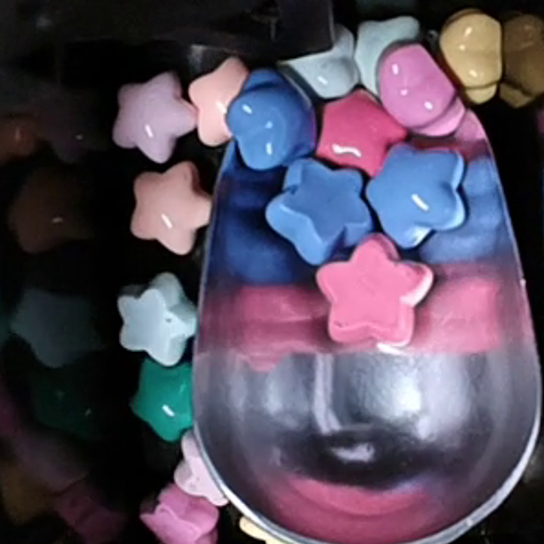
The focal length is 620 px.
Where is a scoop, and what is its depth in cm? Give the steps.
Location: (367, 453)
Endpoints: (199, 438), (541, 388)
Apparent size = √((541 − 199)² + (438 − 388)²) = 346 px
Actual size ≈ 5.7 cm
Distance = focal length × actual size ÷ apparent size = 620 × 5.7 ÷ 346 = 10.2 cm
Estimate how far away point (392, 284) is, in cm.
12.4
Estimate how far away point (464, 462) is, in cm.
10.0
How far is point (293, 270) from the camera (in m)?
0.127
